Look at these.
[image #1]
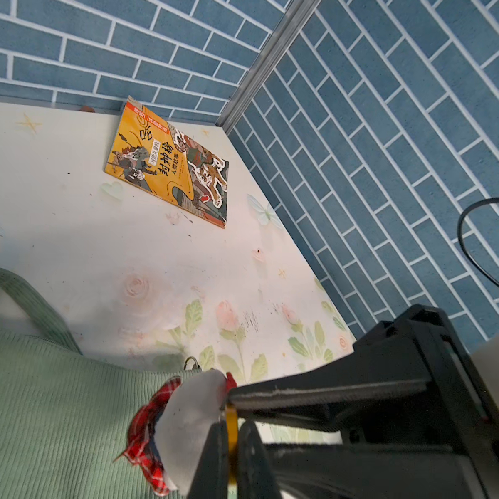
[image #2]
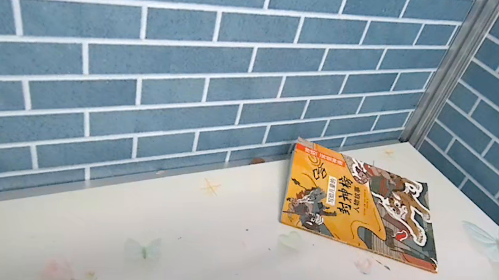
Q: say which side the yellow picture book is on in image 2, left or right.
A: Right
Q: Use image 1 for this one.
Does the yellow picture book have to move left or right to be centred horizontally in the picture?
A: Right
